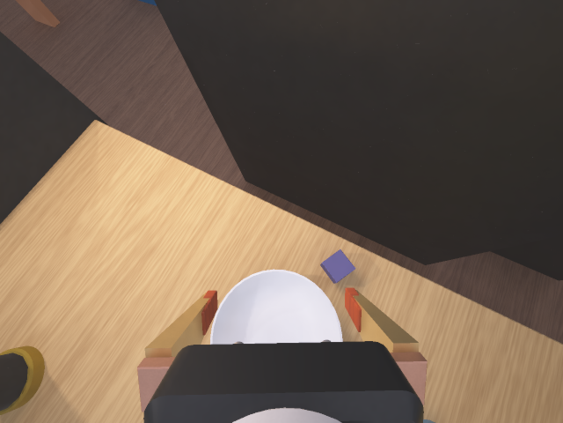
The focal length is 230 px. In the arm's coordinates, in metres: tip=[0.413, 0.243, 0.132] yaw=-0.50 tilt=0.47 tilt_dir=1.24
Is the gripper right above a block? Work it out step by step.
Block: at (337, 266)
Spot straight below the gripper: (293, 294)
Error right in the picture ≈ 0.071 m
Error up in the picture ≈ 0.041 m
Picture right, in the arm's axes = (cos(yaw), sin(yaw)) = (cos(-0.50), sin(-0.50)) = (0.878, -0.479)
Picture up, in the arm's axes = (-sin(yaw), cos(yaw)) = (0.479, 0.878)
Move = error right × picture right + error up × picture up = 0.071 × (0.878, -0.479) + 0.041 × (0.479, 0.878) = (0.082, 0.002) m
New position = tip + move = (0.413, 0.243) + (0.082, 0.002) = (0.495, 0.245) m
Distance to move = √(0.082² + 0.002²) = 0.082 m
Lined up (within 0.02 m)? 0.082 ≥ 0.02, so no
